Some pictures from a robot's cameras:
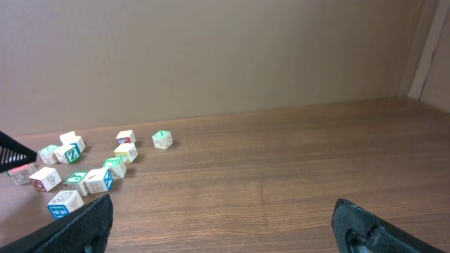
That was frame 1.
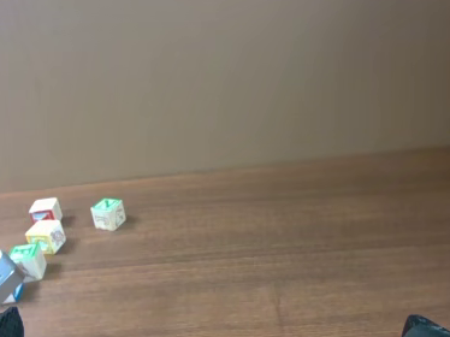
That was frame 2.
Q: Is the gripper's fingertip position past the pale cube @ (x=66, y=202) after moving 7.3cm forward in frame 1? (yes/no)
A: no
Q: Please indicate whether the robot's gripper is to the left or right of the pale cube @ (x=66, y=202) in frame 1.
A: right
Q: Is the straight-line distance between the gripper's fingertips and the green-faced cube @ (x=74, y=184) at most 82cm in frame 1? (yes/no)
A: yes
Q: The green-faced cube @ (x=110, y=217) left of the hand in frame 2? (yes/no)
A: yes
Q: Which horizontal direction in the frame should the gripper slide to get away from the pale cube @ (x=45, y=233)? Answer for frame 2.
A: right
